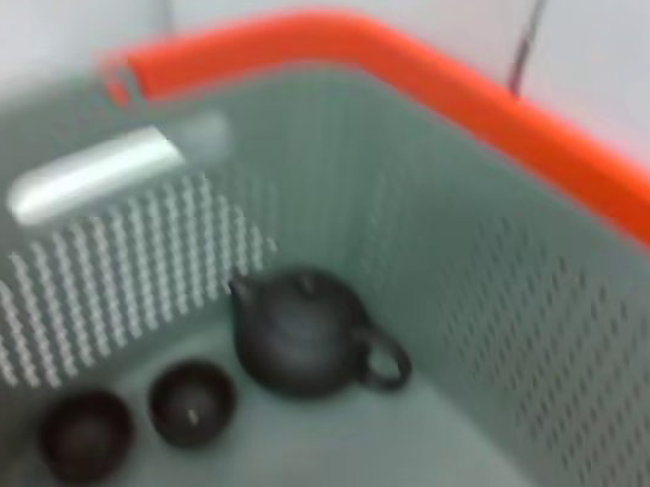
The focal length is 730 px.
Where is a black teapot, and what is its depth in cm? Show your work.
Position in the image: (308, 332)
Edges: (235, 339), (375, 325)
Size in pixels = sqrt((375 - 235)^2 + (339 - 325)^2) = 141 px
Real size: about 8.4 cm
Depth = focal length * real size / size in pixels = 730 * 8.4 / 141 = 43.5 cm
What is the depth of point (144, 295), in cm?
40.3
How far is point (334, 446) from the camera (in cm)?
40.3
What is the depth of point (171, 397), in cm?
40.9
